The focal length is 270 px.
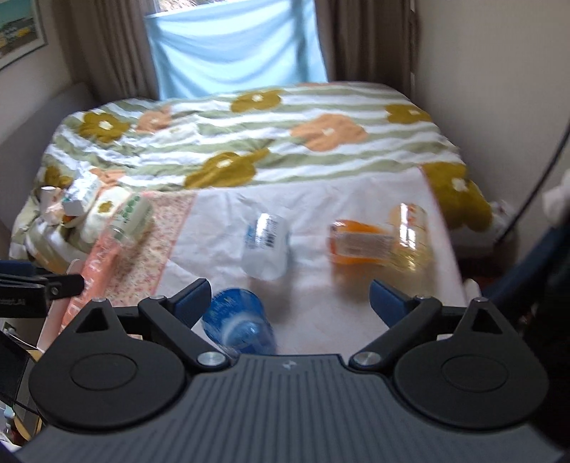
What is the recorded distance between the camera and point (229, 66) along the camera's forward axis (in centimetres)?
146.6

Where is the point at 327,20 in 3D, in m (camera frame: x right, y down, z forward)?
(0.218, -1.112, 1.152)

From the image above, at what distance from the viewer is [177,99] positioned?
1.31 meters

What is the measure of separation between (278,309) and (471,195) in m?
0.57

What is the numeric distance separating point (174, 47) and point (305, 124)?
1.16 metres

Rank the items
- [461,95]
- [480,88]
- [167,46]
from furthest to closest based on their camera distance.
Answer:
1. [167,46]
2. [461,95]
3. [480,88]

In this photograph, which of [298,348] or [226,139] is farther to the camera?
[226,139]

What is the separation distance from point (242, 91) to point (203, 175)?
71.8cm

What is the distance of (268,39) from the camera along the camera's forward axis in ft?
4.45

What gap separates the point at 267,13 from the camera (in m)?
1.23

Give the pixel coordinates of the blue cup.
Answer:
(237, 326)

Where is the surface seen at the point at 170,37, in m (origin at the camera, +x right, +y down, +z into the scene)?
(-0.764, -1.185, 1.288)

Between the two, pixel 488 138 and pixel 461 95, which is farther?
pixel 461 95

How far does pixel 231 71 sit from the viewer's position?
4.887ft

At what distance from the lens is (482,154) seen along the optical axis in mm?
799

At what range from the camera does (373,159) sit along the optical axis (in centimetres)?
74.8

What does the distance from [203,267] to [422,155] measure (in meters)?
0.69

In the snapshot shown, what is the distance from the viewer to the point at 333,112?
1.05 meters
